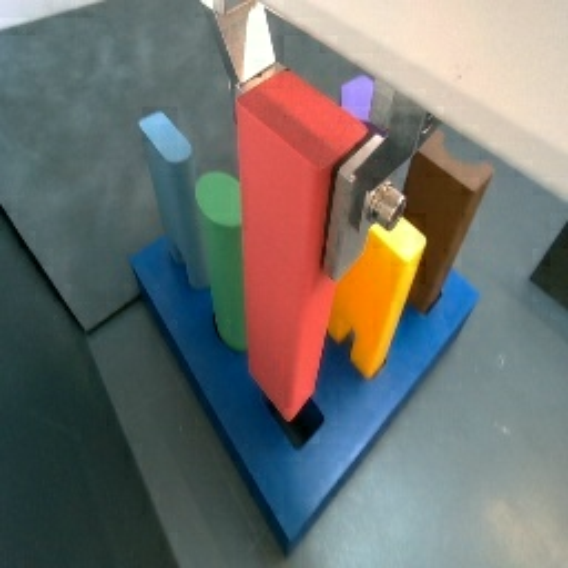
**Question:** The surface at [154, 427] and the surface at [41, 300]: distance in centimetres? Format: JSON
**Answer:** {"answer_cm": 12.5}

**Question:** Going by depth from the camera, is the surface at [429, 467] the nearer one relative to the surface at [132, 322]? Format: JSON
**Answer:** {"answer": true}

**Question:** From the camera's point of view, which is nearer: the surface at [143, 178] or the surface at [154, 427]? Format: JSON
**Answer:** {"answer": "surface at [154, 427]"}

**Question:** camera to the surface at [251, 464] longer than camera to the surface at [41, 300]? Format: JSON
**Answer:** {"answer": false}

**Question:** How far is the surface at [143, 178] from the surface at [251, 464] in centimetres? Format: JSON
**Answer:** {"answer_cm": 24.4}

